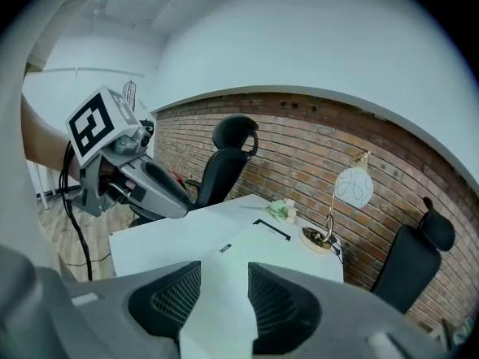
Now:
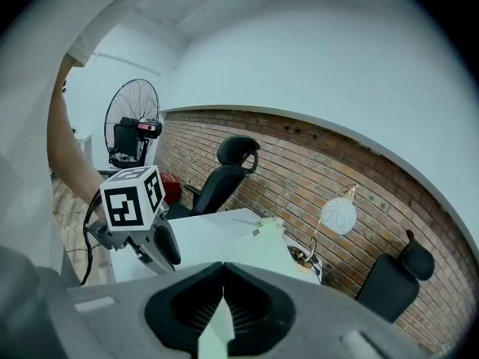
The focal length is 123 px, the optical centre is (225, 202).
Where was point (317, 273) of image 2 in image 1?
[337, 253]
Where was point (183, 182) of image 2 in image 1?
[185, 178]
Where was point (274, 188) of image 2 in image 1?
[279, 168]
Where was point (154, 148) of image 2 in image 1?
[152, 150]
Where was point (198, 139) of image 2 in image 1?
[192, 132]
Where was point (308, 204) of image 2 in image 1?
[318, 180]
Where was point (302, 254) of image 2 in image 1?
[319, 235]
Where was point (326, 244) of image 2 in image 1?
[342, 221]
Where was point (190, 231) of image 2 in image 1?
[196, 224]
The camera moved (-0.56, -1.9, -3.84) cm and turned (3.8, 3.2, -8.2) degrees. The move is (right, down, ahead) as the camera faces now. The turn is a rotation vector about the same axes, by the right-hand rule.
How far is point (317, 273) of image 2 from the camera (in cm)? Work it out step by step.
In image 1: (337, 253)
Lens distortion: too large to triangulate
Depth by eye ≈ 44.8 cm
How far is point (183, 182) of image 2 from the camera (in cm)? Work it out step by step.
In image 1: (185, 178)
Lens distortion: small
Corrected for the turn = (185, 178) rotated by (-3.8, -3.2, 8.2) degrees = (181, 180)
Shift in x = 181 − 183 = -2 px, too small to triangulate
Depth by eye ≈ 151.4 cm
